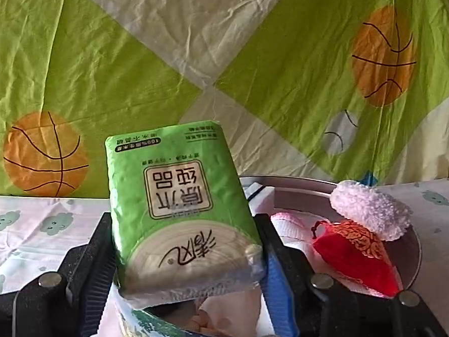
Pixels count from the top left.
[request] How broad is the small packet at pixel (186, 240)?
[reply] Around 2 in.
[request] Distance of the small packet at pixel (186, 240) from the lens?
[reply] Around 4 in.
